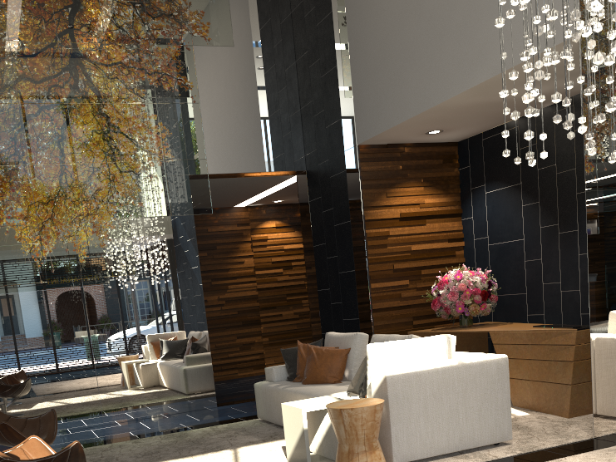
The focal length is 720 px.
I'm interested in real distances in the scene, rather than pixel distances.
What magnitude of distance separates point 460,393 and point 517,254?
10.5 feet

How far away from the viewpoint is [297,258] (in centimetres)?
1253

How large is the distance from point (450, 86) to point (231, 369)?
662 centimetres

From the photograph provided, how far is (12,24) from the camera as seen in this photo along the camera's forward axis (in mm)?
7427

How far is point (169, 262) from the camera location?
8665 millimetres

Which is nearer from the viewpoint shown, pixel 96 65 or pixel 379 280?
pixel 96 65

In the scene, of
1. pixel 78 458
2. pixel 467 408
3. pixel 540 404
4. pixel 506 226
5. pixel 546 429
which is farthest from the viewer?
pixel 506 226

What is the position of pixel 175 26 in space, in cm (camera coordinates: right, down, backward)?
(-137, -203, -810)

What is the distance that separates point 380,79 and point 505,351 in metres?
3.01

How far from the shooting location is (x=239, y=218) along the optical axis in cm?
1220

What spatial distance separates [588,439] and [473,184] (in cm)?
396

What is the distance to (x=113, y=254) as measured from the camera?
24.6 ft

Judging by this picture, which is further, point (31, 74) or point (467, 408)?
point (31, 74)

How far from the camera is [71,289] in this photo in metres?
8.17

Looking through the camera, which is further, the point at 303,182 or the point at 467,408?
the point at 303,182

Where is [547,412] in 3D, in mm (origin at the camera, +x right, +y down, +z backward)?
(2121, 1569, -6213)

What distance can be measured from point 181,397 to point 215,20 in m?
4.15

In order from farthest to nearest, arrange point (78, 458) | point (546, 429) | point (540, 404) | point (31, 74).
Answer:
point (31, 74) → point (540, 404) → point (546, 429) → point (78, 458)

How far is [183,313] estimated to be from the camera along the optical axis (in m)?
8.65

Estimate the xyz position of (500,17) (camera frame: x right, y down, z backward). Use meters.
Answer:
(0.89, -0.95, -3.73)

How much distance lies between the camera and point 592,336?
17.1ft

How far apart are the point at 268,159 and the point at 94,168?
2.45 m

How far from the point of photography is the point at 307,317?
1249 cm
